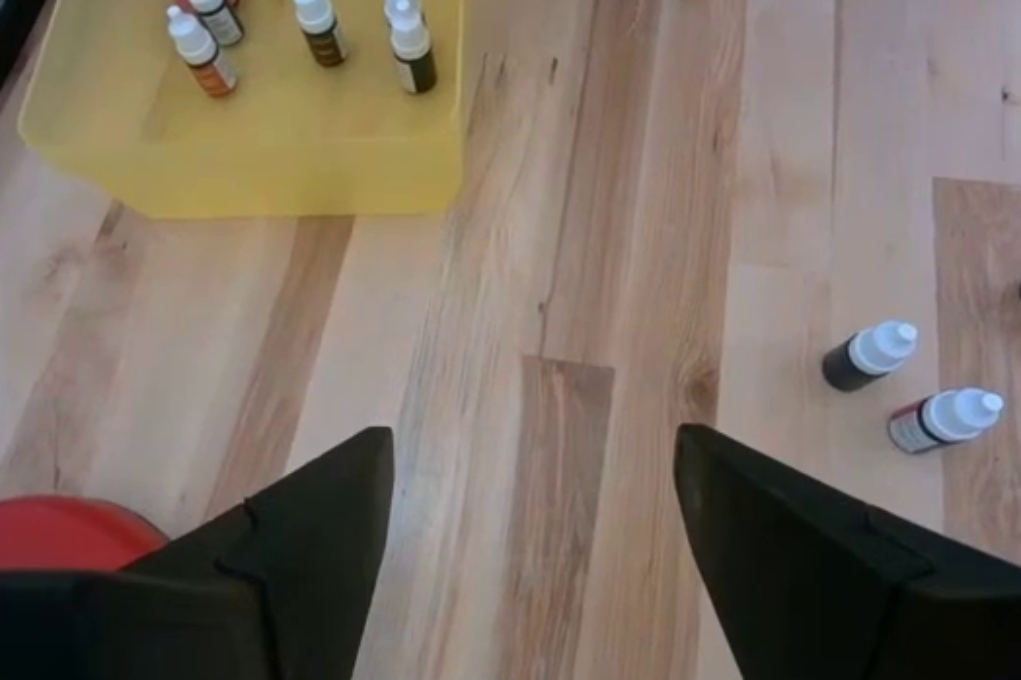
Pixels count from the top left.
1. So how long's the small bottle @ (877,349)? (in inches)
approximately 1.6 inches
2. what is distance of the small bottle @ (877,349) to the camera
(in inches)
approximately 8.9 inches
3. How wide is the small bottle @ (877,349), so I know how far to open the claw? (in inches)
approximately 0.7 inches
